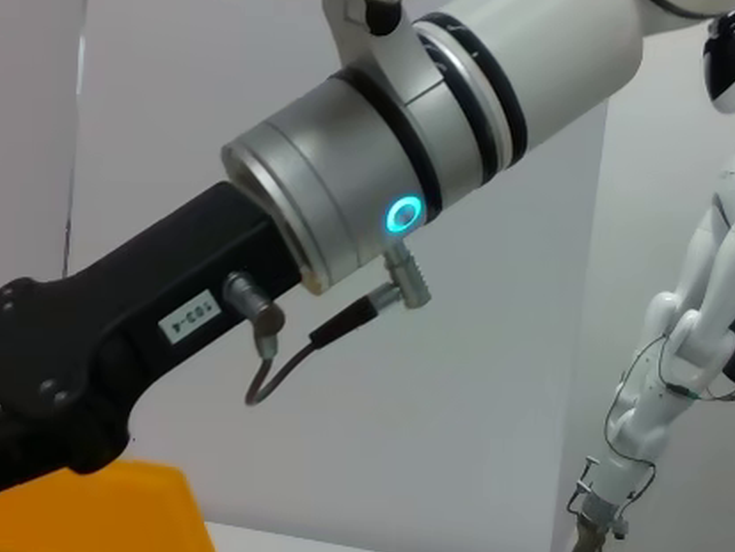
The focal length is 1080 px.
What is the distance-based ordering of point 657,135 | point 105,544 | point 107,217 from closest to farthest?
point 105,544 < point 107,217 < point 657,135

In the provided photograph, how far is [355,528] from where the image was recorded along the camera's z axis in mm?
819

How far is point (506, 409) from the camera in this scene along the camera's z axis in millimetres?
797

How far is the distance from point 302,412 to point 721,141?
1.808m

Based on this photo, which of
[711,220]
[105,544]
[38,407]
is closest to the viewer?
[38,407]

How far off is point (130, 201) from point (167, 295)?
49.9 cm

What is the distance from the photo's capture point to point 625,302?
2443mm

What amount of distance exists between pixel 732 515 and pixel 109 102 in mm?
1961

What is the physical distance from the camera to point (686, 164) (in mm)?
2400

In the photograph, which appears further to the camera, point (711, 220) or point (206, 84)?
point (711, 220)

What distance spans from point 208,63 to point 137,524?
15.82 inches

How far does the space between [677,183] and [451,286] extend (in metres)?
1.737

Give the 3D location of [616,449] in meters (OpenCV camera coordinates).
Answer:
(0.437, 0.306, 1.904)

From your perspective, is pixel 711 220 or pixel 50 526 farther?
pixel 711 220

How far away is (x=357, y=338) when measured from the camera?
2.660 ft

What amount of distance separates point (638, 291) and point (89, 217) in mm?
1797

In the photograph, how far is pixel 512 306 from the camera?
0.791m

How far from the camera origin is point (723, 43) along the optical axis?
6.365 feet

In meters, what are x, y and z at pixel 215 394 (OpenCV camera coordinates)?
(-0.117, 0.092, 0.831)

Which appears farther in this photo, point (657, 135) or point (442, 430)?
point (657, 135)

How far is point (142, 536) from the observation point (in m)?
0.529

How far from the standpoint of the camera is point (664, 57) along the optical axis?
239.2 cm

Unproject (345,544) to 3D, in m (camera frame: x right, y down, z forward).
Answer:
(-0.017, 0.205, 0.820)
